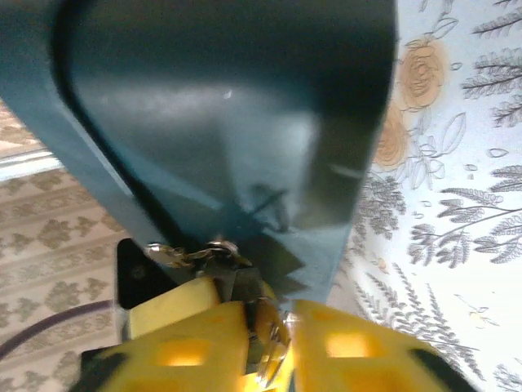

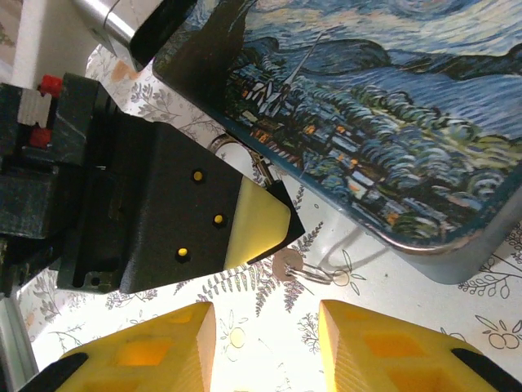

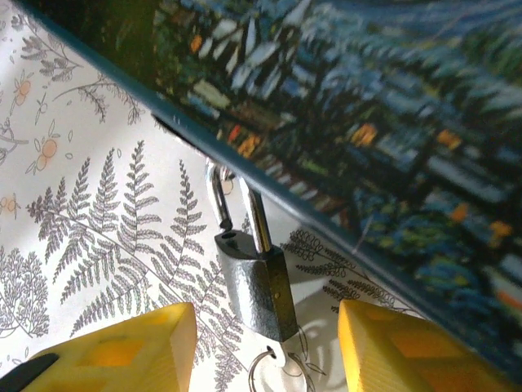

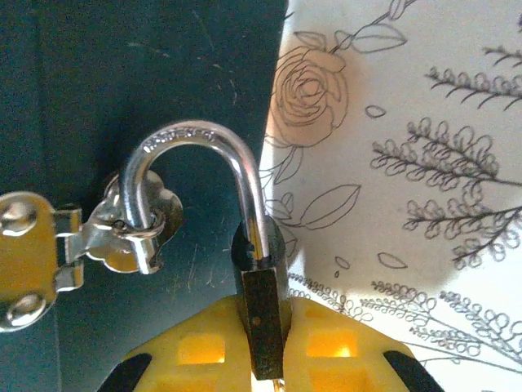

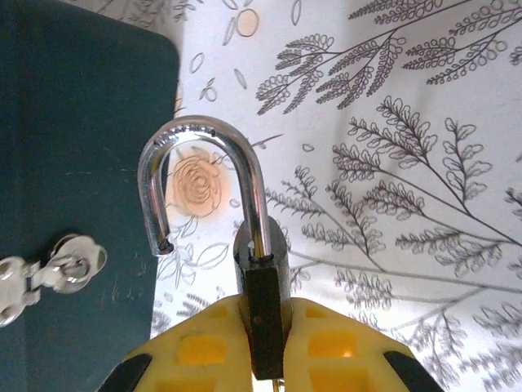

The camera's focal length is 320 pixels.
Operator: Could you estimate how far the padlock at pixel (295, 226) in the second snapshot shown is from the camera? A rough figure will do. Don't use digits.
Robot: fifteen centimetres
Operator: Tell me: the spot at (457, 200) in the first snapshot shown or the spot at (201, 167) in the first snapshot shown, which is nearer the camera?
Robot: the spot at (201, 167) in the first snapshot shown
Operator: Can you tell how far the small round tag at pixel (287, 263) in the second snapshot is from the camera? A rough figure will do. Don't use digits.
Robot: seventeen centimetres
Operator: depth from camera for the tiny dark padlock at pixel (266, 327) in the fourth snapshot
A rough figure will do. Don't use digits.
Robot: eight centimetres
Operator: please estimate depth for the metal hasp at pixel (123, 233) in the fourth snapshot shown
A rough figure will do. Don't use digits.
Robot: seven centimetres
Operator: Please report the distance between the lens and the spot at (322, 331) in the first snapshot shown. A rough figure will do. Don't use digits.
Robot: seven centimetres
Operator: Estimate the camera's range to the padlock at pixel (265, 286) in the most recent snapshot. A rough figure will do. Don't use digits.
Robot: eight centimetres
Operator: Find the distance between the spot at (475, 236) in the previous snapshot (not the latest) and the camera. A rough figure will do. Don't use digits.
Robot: seven centimetres
